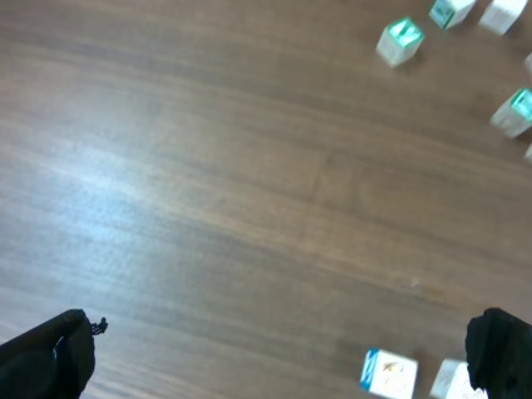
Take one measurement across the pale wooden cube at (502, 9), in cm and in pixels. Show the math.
True size: about 3.1 cm
Endpoints: (492, 2), (516, 18)
Size in pixels = sqrt((516 - 492)^2 + (18 - 2)^2) = 29 px
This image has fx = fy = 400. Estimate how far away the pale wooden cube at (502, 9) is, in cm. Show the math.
Distance = focal length * true size / size in pixels = 400 * 3.1 / 29 = 42.8 cm
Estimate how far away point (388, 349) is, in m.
0.321
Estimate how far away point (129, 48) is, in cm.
39.6
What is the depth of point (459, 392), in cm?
28.8
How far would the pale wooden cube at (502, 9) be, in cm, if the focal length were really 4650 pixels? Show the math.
Distance = focal length * true size / size in pixels = 4650 * 3.1 / 29 = 497.1 cm
